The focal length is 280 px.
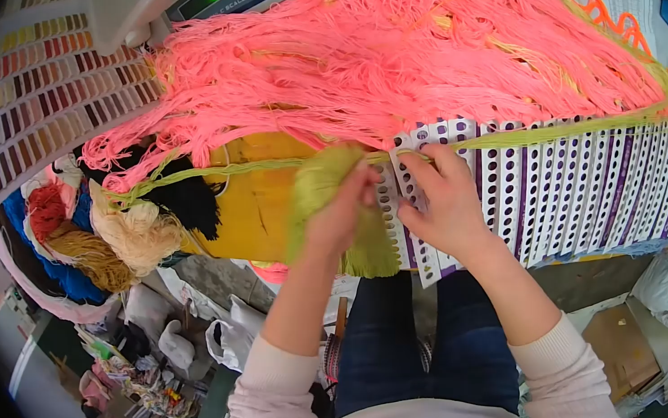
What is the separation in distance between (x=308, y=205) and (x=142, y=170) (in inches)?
9.75

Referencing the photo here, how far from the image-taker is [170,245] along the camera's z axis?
0.429 metres

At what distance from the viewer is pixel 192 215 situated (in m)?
0.398

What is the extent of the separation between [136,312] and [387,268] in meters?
1.994

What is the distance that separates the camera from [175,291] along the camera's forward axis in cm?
170.4

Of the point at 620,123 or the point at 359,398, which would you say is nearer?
the point at 620,123

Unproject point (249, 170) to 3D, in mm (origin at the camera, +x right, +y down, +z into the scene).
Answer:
(-114, -49, 359)

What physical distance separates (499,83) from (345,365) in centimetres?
50.2

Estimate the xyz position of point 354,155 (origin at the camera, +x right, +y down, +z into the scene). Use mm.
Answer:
(20, -53, 270)

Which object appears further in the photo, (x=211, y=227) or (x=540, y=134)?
(x=211, y=227)

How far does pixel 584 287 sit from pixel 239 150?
1708 mm

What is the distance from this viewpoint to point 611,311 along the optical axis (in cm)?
99.8

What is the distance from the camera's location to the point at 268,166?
0.345 meters

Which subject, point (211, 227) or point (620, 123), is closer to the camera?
point (620, 123)

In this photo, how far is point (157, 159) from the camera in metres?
0.321

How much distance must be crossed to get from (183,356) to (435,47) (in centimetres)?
190.0

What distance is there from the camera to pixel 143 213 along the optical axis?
36.8 centimetres

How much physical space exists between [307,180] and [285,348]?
17.3 centimetres

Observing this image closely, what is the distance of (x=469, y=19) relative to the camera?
184 mm

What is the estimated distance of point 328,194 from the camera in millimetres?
262

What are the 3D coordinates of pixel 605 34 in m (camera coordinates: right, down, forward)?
(0.291, -0.195, 0.144)
